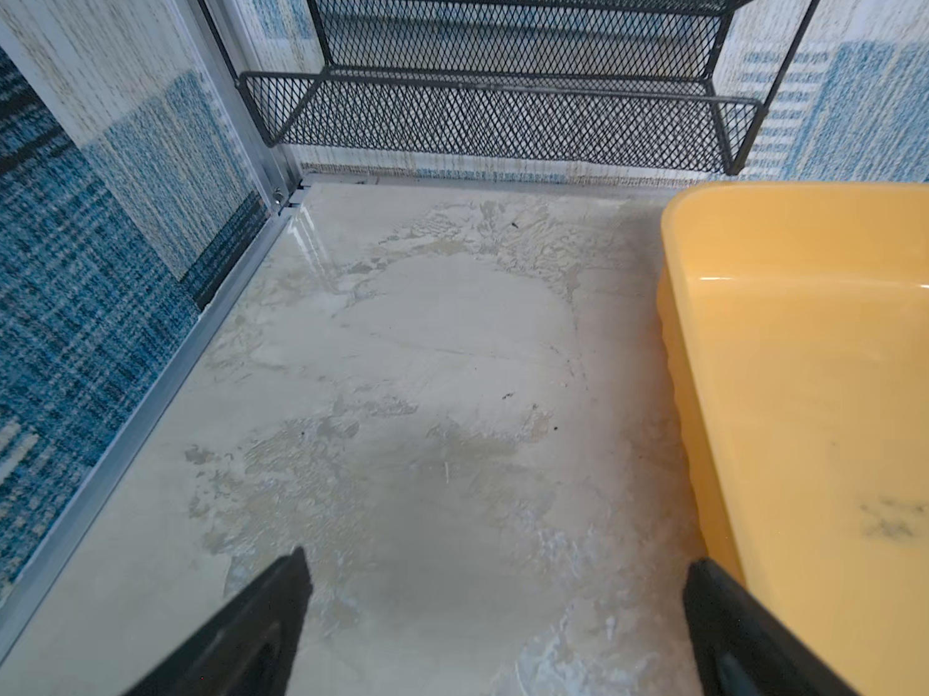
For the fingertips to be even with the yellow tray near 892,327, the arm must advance 19.3 centimetres.
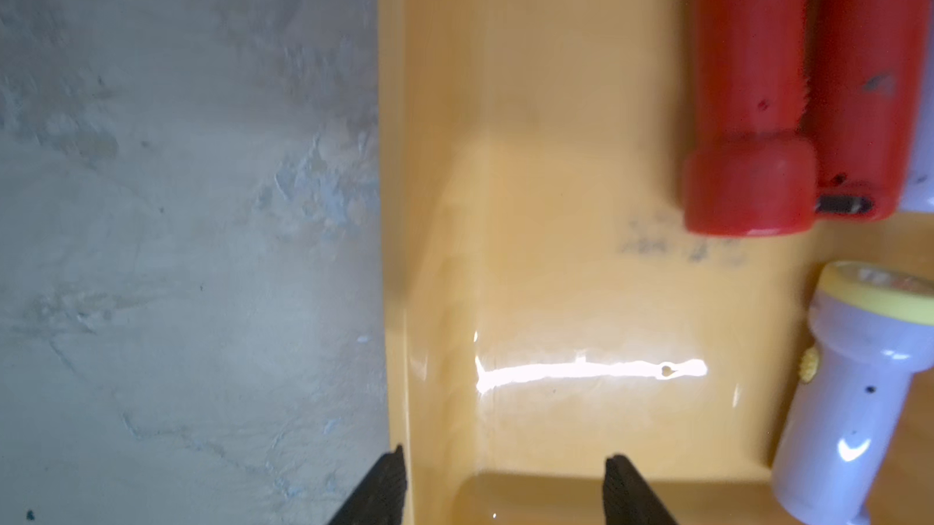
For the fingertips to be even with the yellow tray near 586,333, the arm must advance 9.6 centimetres.
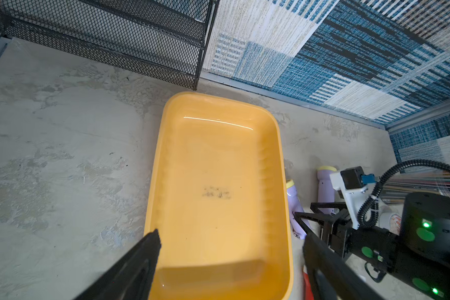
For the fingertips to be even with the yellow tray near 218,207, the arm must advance 19.6 centimetres.
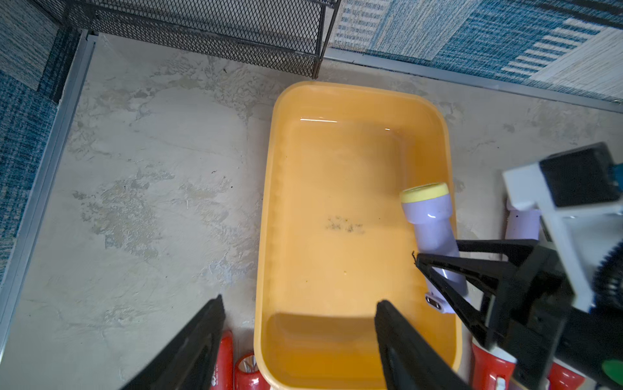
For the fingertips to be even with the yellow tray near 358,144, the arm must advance 28.9 centimetres.
